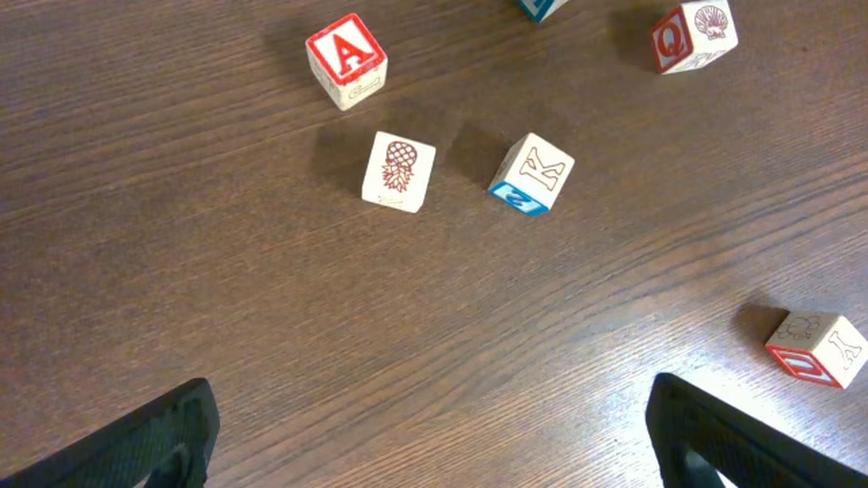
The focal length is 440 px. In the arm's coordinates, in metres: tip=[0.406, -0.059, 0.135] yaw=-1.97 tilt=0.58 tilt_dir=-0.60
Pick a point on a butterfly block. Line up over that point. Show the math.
Butterfly block: pixel (347, 58)
Spot straight below the gripper: (397, 336)
Error right in the image ≈ -0.029 m
Error up in the image ≈ 0.139 m
Image right, in the arm's axes = (cos(yaw), sin(yaw)) = (cos(-1.97), sin(-1.97)) = (-0.389, -0.921)
Image up, in the arm's axes = (-sin(yaw), cos(yaw)) = (0.921, -0.389)
Move = error right · image right + error up · image up = -0.029 · (-0.389, -0.921) + 0.139 · (0.921, -0.389) = (0.139, -0.027) m
New position = tip + move = (0.406, -0.059) + (0.139, -0.027) = (0.545, -0.086) m
Length of the move = √(0.139² + (-0.027)²) = 0.142 m
Lined up before moving (within 0.02 m)? 0.142 ≥ 0.02, so no
